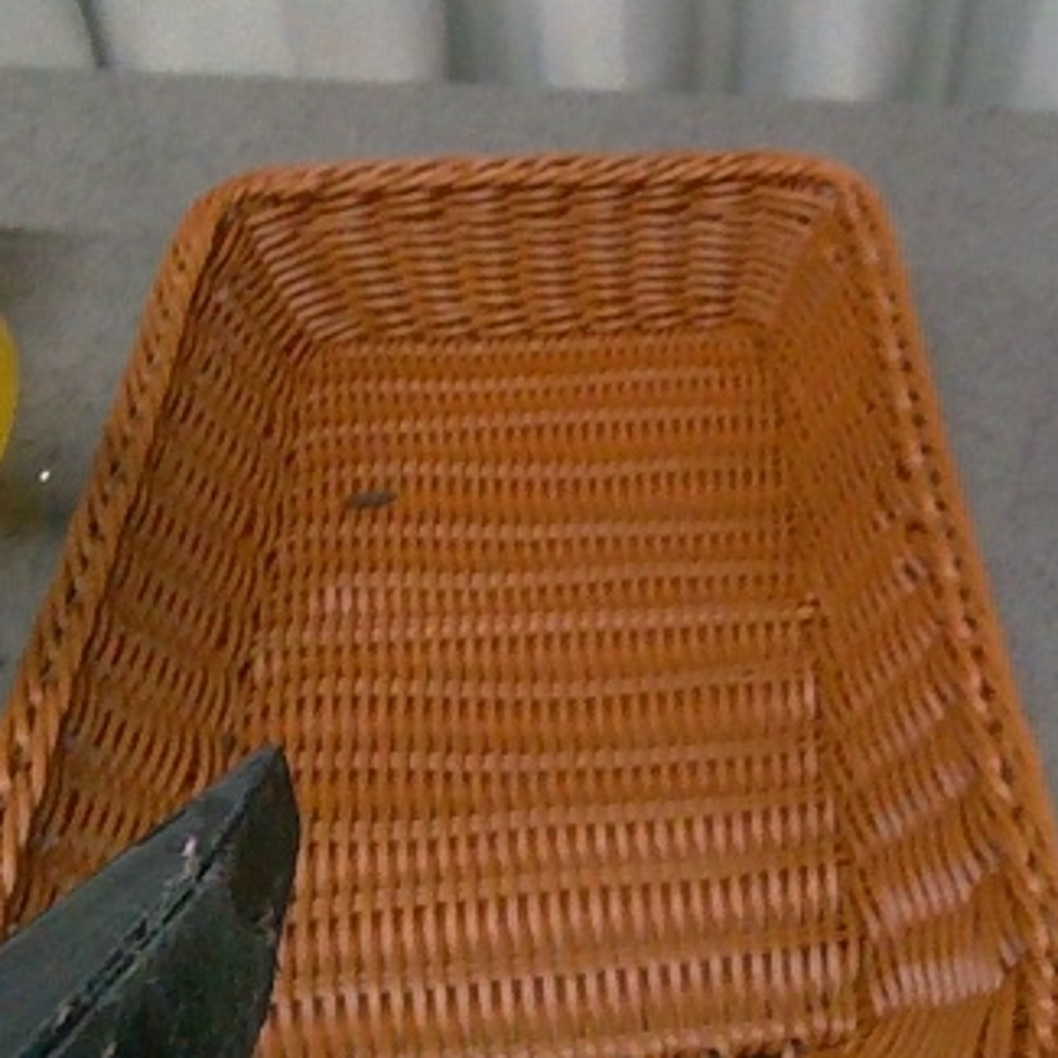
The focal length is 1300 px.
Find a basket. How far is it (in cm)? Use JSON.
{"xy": [522, 496], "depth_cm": 43.0}
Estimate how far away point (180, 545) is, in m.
0.372
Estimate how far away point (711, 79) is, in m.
0.671
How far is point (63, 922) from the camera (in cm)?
7.8
